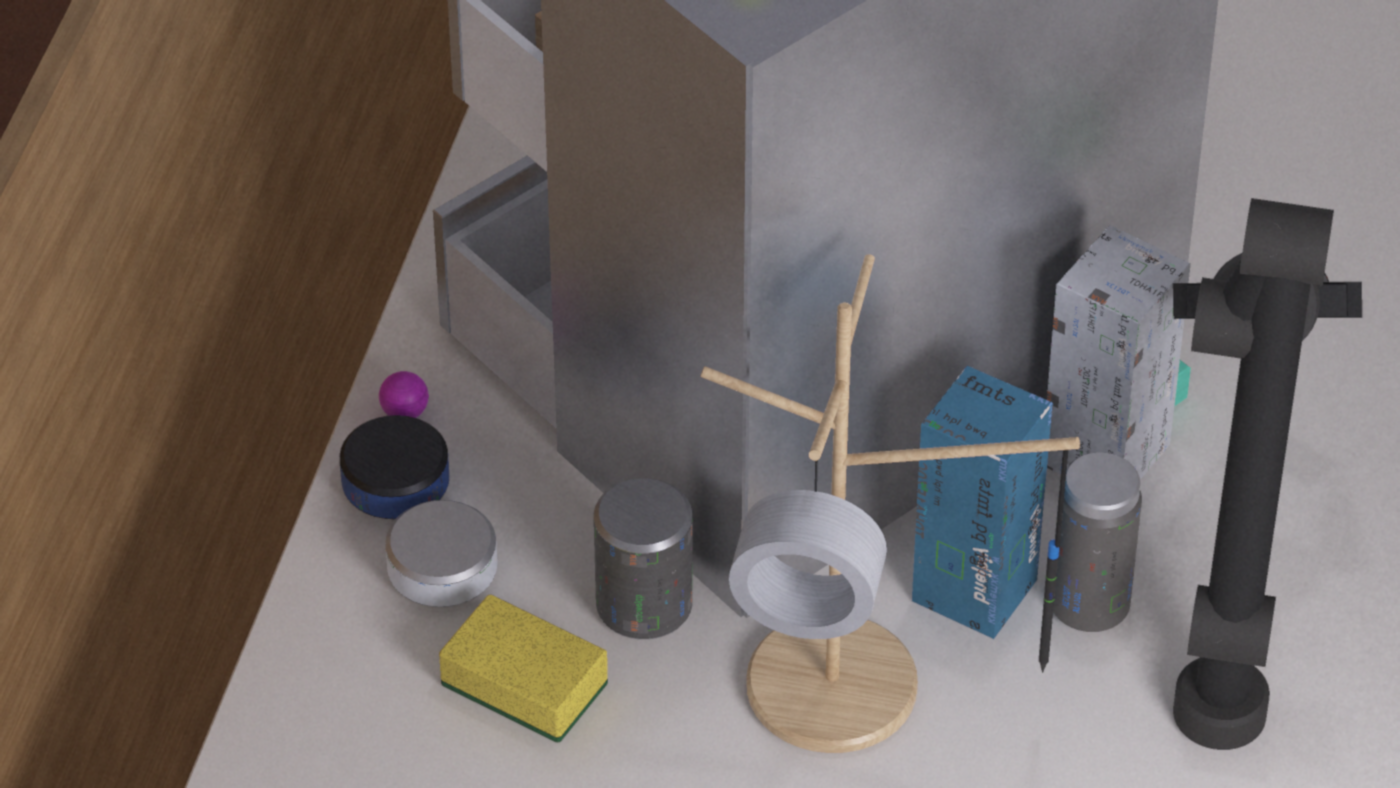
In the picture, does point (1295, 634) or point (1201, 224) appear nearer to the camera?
point (1295, 634)

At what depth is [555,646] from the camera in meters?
3.364

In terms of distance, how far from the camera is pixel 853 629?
10.213 ft

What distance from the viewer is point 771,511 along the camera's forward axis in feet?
10.130

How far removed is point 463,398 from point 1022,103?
0.574m

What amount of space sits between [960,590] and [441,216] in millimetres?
509

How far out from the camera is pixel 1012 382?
137.66 inches

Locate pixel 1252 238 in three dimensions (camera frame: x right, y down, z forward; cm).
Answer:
(38.1, -10.7, 309.5)

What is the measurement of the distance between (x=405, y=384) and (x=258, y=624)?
0.788ft

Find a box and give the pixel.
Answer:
(980, 504)

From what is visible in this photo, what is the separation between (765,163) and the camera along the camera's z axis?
10.116 ft

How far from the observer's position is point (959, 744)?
3.351 meters

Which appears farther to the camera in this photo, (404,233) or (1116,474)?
(404,233)

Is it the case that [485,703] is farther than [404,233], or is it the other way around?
[404,233]

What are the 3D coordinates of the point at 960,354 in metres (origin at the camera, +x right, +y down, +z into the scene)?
(0.198, -0.030, 3.417)

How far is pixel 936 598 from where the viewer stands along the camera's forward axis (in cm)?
342.4

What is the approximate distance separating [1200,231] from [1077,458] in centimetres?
42.8

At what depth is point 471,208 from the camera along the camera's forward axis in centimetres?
354.4
